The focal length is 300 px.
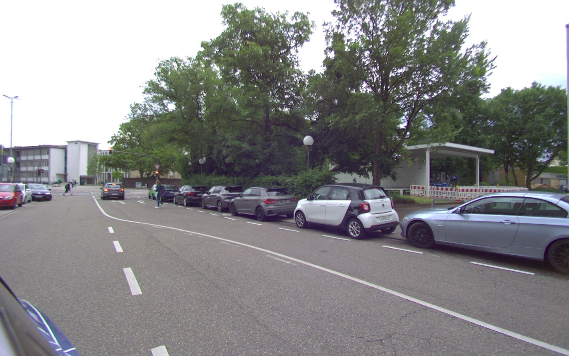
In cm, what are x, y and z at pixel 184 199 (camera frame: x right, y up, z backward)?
(-644, -145, -1996)

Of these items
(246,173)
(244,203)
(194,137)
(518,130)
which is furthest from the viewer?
(518,130)

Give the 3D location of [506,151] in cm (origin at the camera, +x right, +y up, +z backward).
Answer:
(3041, 331, -3966)

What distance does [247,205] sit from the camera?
13.2 meters

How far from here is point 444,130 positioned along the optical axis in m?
15.9

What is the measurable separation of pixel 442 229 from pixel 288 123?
672 inches

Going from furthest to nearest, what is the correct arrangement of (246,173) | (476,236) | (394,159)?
1. (246,173)
2. (394,159)
3. (476,236)

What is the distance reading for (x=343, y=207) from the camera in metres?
8.71

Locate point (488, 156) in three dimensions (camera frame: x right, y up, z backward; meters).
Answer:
(24.66, 2.35, -34.97)

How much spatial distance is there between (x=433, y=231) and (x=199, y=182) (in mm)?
23500

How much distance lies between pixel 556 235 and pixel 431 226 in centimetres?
225

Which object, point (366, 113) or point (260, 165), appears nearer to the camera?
point (366, 113)

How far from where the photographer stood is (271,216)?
1190 centimetres

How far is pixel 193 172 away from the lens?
3143 centimetres

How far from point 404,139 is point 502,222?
11130 millimetres

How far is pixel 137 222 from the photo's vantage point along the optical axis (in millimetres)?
11673

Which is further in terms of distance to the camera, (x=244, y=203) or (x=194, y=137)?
(x=194, y=137)

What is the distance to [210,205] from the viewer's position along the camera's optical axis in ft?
56.2

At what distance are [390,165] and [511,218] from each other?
14.1 m

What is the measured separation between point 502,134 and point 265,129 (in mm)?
32989

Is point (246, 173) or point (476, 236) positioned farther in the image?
point (246, 173)

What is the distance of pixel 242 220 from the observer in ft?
40.6

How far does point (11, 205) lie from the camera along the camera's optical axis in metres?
16.8
